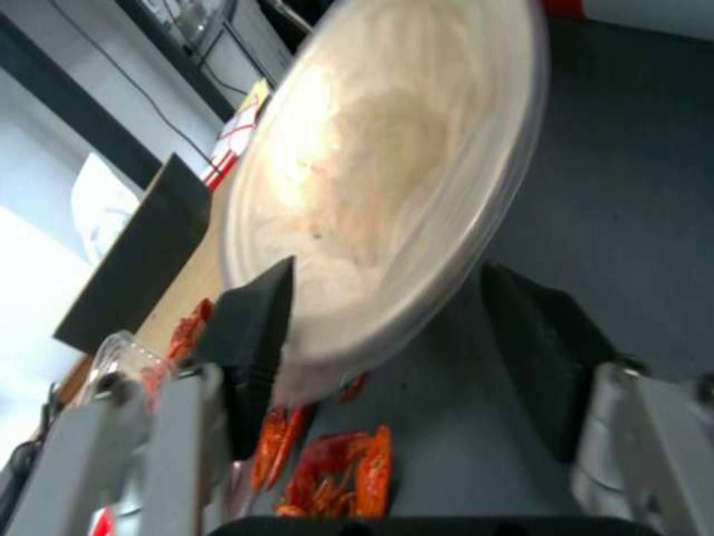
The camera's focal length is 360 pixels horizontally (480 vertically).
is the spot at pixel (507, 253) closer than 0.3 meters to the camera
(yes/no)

yes

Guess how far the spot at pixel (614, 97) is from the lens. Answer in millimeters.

151

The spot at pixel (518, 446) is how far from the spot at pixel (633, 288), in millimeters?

54

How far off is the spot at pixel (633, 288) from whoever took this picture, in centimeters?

12

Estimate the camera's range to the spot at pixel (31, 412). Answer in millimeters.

673

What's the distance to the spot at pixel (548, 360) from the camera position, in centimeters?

9

